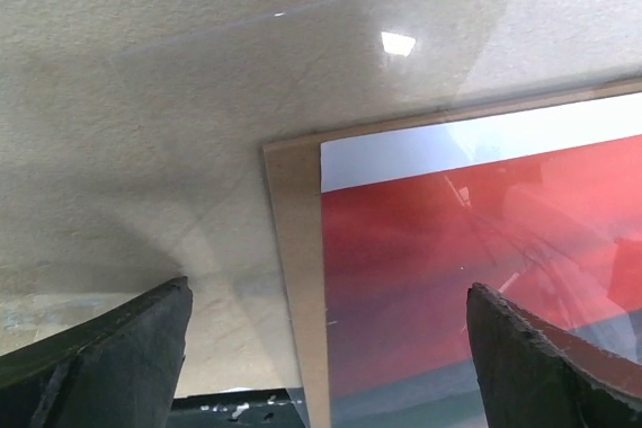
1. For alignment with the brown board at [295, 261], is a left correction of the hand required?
yes
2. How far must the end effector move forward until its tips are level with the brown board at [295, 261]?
Projected onto the approach axis, the distance from the fingertips to the brown board at [295, 261] comes to 9 mm.
